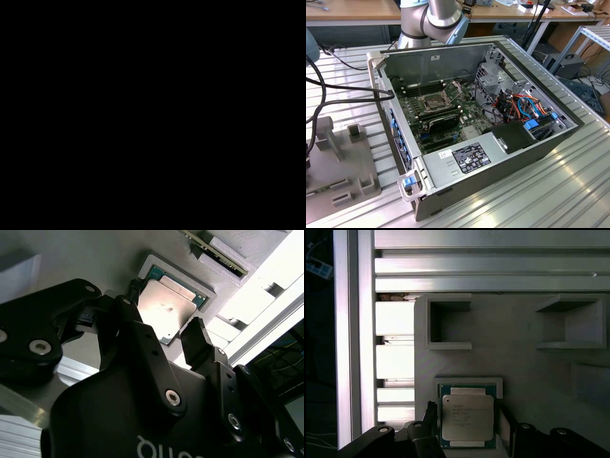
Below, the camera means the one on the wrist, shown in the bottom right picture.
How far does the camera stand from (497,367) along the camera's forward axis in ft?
0.547

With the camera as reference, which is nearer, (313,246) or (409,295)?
(409,295)

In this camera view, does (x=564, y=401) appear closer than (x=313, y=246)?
Yes

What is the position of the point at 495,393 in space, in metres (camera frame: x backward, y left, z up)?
(-0.155, -0.032, -0.038)

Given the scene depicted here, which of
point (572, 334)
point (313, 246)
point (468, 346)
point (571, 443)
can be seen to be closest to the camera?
point (571, 443)

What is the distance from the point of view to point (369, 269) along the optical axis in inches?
6.74

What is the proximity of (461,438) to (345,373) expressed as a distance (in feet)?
0.391

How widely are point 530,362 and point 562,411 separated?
0.054 metres

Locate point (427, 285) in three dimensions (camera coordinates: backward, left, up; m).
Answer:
(-0.172, 0.027, 0.057)

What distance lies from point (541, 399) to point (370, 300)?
178 millimetres

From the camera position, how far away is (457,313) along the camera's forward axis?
16.7 centimetres

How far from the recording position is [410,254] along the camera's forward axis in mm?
173

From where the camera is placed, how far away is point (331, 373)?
987 mm

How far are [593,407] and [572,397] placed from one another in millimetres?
22

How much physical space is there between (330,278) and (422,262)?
1.069 metres

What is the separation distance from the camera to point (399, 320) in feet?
0.566

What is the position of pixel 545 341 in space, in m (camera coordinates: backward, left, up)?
(-0.167, -0.079, 0.005)

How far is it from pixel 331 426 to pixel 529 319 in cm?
120.3

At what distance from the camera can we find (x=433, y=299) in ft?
0.422

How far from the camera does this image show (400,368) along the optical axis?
173 millimetres

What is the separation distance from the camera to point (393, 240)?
0.171m

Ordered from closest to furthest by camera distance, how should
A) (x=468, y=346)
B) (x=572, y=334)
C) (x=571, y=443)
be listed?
(x=571, y=443) → (x=468, y=346) → (x=572, y=334)

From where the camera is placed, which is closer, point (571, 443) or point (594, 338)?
point (571, 443)
